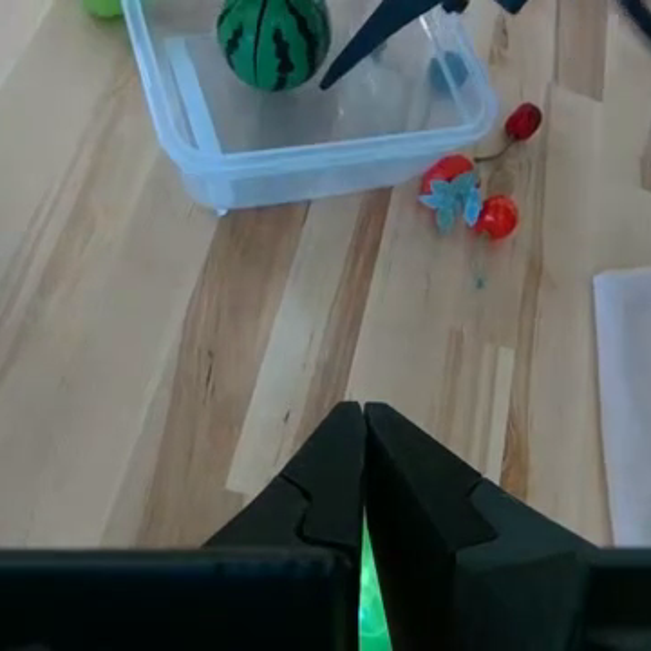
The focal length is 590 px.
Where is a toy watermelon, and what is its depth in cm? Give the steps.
Pixel: (272, 42)
Endpoints: (219, 46), (328, 46)
Size in the image = 328 - 219 = 109 px
Actual size ≈ 5.8 cm
Distance from the camera = focal length × actual size / size in the image = 590 × 5.8 / 109 = 31.4 cm
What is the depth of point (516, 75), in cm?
39.8
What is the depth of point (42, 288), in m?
0.274
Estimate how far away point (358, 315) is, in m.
0.306
